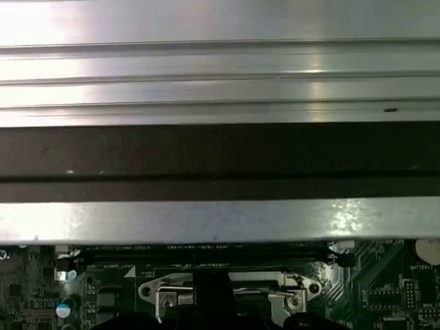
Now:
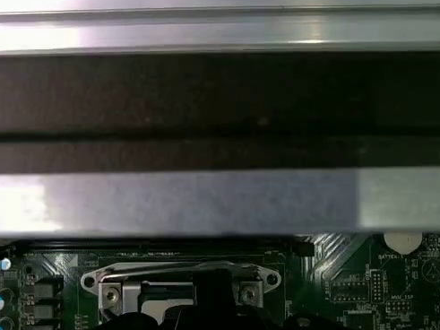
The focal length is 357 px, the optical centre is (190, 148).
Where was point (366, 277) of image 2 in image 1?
[400, 286]
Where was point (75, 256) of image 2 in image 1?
[133, 267]
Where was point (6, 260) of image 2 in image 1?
[73, 271]
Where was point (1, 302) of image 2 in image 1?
[67, 310]
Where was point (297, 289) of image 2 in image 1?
[337, 297]
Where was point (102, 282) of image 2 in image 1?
[159, 292]
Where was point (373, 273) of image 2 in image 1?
[406, 283]
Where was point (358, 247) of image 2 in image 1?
[391, 259]
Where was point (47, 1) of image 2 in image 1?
[102, 33]
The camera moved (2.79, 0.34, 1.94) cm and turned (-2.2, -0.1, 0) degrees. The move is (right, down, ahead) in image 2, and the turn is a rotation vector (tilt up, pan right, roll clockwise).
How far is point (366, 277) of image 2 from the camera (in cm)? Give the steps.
Same point in image 1: (400, 286)
Lens distortion: small
Without the rotation = (400, 286) rotated by (2.2, 0.1, 0) degrees = (398, 271)
Shift in x = 398 - 366 = 32 px
Pixels from centre = 398 - 190 = 208 px
Depth = (focal length * move right - pixels from centre * move ahead) / shift = (357 * 2.79 - 208 * 1.94) / 32 = (996.03 - 403.52) / 32 = 592.51 / 32 = 18.5 cm
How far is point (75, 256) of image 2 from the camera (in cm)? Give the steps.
Same point in image 1: (133, 267)
Lens distortion: small
Without the rotation = (133, 267) rotated by (2.2, 0.1, 0) degrees = (134, 252)
Shift in x = 134 - 75 = 59 px
Pixels from centre = 134 - 190 = -56 px
Depth = (focal length * move right - pixels from centre * move ahead) / shift = (357 * 2.79 - (-56) * 1.94) / 59 = (996.03 - (-108.64)) / 59 = 1104.67 / 59 = 18.7 cm
